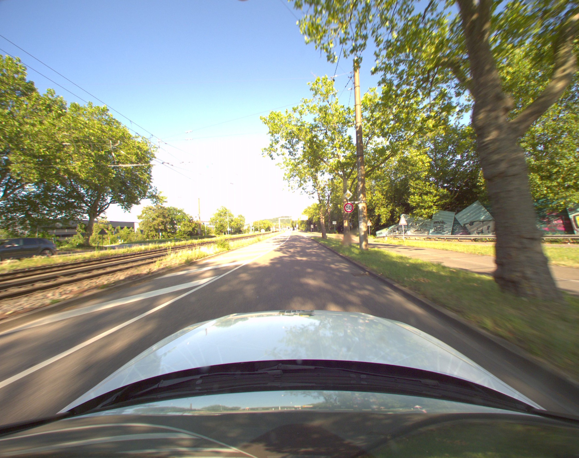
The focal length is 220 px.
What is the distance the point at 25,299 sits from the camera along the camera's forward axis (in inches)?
202

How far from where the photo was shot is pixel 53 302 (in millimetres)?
4332

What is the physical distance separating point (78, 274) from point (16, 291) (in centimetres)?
222

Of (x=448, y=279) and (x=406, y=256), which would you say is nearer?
(x=448, y=279)

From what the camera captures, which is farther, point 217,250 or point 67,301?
point 217,250

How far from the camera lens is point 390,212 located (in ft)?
124

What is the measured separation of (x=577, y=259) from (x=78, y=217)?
44647mm

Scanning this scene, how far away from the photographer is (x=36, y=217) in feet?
100

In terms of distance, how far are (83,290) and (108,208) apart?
121ft

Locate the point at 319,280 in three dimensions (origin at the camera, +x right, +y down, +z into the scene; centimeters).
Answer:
(77, 155, 643)

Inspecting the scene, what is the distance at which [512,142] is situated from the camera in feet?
12.6

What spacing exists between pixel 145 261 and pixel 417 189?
32178 millimetres

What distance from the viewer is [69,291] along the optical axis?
5.94m

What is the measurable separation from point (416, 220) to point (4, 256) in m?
39.5

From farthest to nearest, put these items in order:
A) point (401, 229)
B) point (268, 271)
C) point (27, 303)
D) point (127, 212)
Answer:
point (127, 212) → point (401, 229) → point (268, 271) → point (27, 303)

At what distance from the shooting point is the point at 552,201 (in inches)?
737

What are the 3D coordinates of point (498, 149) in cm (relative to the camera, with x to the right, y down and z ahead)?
(360, -136, 381)

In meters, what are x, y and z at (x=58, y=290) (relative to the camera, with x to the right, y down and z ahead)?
(-6.82, 1.78, 6.29)

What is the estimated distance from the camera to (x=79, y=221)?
3139cm

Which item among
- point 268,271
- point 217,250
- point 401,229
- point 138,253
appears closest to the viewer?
point 268,271

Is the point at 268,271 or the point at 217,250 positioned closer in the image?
the point at 268,271

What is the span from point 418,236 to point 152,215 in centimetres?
7226

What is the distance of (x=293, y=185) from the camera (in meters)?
27.5
